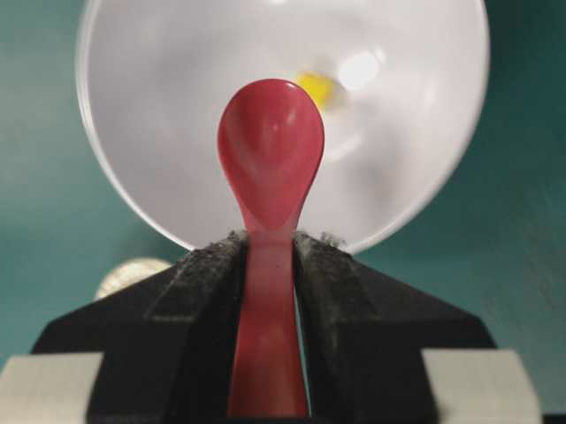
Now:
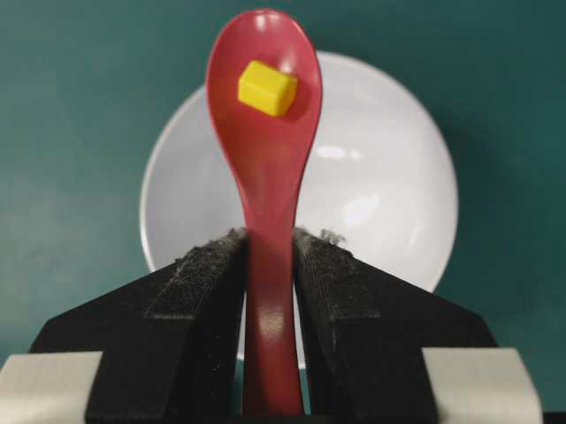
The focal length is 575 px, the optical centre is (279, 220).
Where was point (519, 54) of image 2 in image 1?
out of view
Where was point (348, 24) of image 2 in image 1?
out of view
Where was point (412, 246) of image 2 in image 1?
[443, 78]
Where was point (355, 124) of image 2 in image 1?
out of view
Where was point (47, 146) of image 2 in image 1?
out of view
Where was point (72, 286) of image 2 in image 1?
[47, 134]
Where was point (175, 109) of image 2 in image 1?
out of view
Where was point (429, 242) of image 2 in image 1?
[465, 73]
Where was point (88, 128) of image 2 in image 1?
out of view
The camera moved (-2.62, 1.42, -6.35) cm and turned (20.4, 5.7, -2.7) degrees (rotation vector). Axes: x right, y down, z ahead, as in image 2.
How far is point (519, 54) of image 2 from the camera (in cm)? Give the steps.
In image 1: out of view, so can't triangulate
Depth by eye ≈ 32.7 cm
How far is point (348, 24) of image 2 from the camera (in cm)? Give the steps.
In image 1: out of view, so can't triangulate
Depth by eye ≈ 34.7 cm
